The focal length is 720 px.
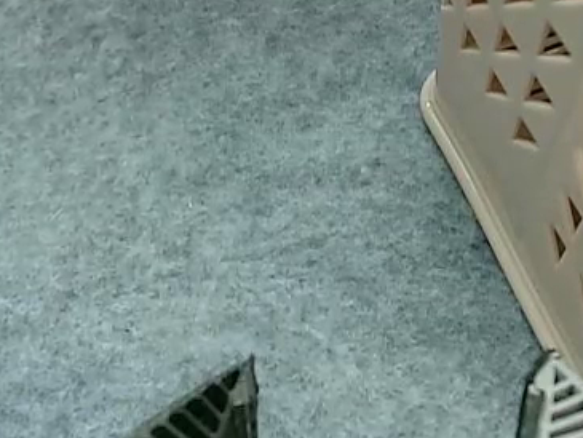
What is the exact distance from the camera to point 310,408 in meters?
0.196

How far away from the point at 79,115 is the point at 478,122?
0.137m

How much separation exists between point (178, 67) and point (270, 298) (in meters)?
0.095

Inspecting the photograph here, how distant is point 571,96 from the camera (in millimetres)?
138

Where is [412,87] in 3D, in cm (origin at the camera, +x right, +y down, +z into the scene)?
(4.1, -4.4, 24.5)

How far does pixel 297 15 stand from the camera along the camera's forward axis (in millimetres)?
265

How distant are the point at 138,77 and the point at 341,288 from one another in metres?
0.109

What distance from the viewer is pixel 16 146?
0.823 ft

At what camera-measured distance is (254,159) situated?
23.8 cm

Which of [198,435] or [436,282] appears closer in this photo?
[198,435]

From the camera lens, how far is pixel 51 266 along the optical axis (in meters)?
0.227

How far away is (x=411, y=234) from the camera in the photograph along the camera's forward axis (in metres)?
0.219

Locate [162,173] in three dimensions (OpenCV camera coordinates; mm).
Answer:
(-42, -15, 239)

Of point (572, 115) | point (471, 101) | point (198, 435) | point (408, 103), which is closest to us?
point (198, 435)

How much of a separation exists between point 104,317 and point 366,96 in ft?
0.365

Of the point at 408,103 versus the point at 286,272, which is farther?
the point at 408,103

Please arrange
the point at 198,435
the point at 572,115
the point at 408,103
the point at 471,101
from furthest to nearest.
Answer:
1. the point at 408,103
2. the point at 471,101
3. the point at 572,115
4. the point at 198,435

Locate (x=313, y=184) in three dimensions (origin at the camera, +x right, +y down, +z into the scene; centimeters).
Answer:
(0.7, -1.1, 23.1)

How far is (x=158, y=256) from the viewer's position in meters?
0.224

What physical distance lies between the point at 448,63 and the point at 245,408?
120mm

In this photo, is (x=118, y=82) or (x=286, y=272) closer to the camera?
(x=286, y=272)

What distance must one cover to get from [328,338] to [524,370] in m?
0.055

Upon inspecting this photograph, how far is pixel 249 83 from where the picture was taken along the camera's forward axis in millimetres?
252
